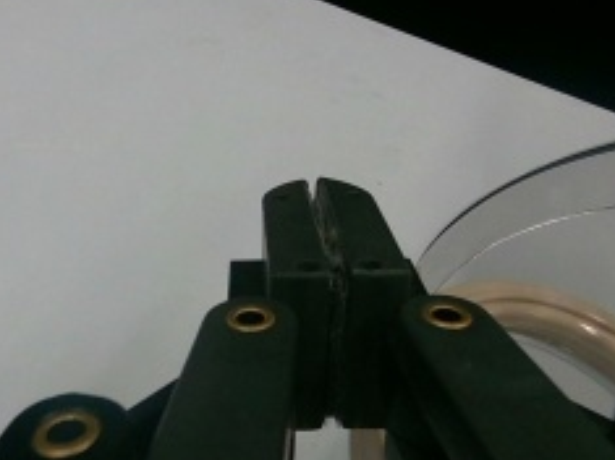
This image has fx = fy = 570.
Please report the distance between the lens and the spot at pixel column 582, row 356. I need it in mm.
125 millimetres
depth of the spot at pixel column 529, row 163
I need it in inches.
13.9 inches
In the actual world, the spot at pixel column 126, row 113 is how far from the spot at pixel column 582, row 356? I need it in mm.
250 millimetres
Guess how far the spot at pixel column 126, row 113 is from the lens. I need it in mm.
299 millimetres
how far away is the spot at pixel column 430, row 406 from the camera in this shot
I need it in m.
0.067 metres
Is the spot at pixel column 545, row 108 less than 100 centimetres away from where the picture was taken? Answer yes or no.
yes
